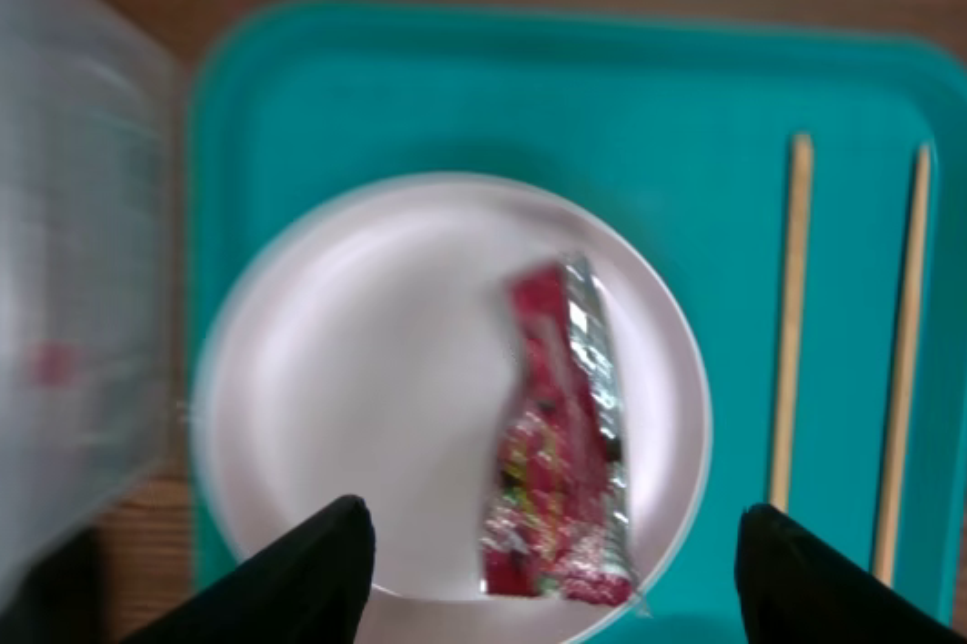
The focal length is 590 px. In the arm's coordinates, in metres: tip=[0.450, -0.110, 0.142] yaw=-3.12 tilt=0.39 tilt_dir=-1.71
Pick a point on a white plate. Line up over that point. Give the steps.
White plate: pixel (359, 370)
Spot straight below the gripper: (533, 386)
Error right in the picture ≈ -0.068 m
Error up in the picture ≈ 0.002 m
Picture right, in the arm's axes = (cos(yaw), sin(yaw)) = (cos(-3.12), sin(-3.12)) = (-1.000, -0.022)
Picture up, in the arm's axes = (-sin(yaw), cos(yaw)) = (0.022, -1.000)
Move = error right · picture right + error up · picture up = -0.068 · (-1.000, -0.022) + 0.002 · (0.022, -1.000) = (0.068, -0.001) m
Target = tip + move = (0.450, -0.110) + (0.068, -0.001) = (0.518, -0.111) m
Length of the move = √(0.068² + (-0.001)²) = 0.068 m
Lined up already (within 0.02 m)? 0.068 ≥ 0.02, so no
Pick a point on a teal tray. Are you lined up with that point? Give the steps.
Teal tray: pixel (634, 115)
Spot straight below the gripper: (533, 386)
Error right in the picture ≈ 0.040 m
Error up in the picture ≈ 0.103 m
Picture right, in the arm's axes = (cos(yaw), sin(yaw)) = (cos(-3.12), sin(-3.12)) = (-1.000, -0.022)
Picture up, in the arm's axes = (-sin(yaw), cos(yaw)) = (0.022, -1.000)
Move = error right · picture right + error up · picture up = 0.040 · (-1.000, -0.022) + 0.103 · (0.022, -1.000) = (-0.038, -0.104) m
Target = tip + move = (0.450, -0.110) + (-0.038, -0.104) = (0.412, -0.214) m
Length of the move = √((-0.038)² + (-0.104)²) = 0.111 m
Lined up (within 0.02 m)? 0.111 ≥ 0.02, so no
